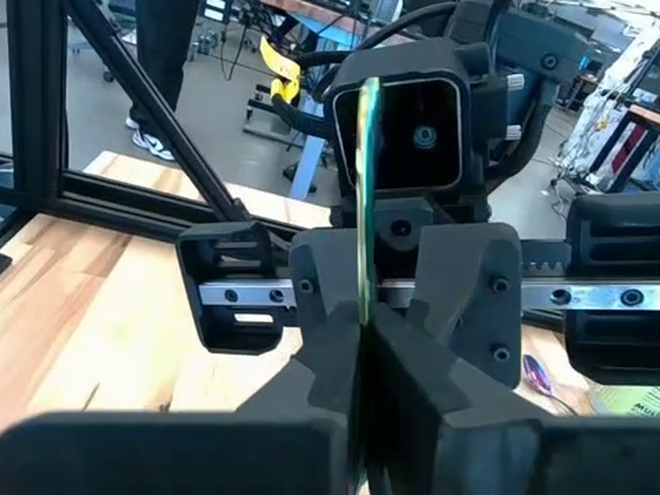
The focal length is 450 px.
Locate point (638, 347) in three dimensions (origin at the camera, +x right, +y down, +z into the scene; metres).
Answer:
(0.107, 0.034, 0.155)

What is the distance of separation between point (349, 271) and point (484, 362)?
53 millimetres

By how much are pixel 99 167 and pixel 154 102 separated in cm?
19.5

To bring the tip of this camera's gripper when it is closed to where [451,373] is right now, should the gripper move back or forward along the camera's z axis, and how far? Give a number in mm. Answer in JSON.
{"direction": "back", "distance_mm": 40}

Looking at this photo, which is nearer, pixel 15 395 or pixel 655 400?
pixel 15 395

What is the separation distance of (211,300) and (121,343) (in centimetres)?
20.6

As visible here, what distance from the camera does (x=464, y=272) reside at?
134 mm

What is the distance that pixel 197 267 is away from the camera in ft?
0.614

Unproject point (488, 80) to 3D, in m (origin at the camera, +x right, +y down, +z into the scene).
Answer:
(0.055, -0.058, 0.154)

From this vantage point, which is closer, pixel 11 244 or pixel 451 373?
pixel 451 373

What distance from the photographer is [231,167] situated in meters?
2.388

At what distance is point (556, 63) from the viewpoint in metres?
0.203

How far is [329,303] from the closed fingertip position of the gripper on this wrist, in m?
0.035

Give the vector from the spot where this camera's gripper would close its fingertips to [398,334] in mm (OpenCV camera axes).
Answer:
(4, -1, -24)

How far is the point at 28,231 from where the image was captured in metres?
0.420

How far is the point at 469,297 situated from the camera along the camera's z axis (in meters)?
0.130

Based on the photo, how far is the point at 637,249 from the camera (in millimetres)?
146

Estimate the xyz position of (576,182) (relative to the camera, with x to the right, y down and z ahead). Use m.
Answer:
(2.203, -0.584, 4.001)

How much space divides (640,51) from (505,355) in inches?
179.19

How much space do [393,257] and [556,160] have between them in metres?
5.014

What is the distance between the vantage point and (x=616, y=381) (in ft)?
0.493

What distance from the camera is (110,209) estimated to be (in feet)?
1.520

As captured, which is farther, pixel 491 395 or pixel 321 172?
pixel 321 172

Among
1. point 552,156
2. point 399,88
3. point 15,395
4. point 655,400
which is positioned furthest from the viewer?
point 552,156

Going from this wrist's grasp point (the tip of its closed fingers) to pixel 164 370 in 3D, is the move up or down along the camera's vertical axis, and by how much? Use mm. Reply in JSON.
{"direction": "down", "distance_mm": 77}

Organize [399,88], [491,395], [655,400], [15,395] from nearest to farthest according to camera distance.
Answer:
[491,395] < [399,88] < [15,395] < [655,400]

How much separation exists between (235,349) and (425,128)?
11.9 cm
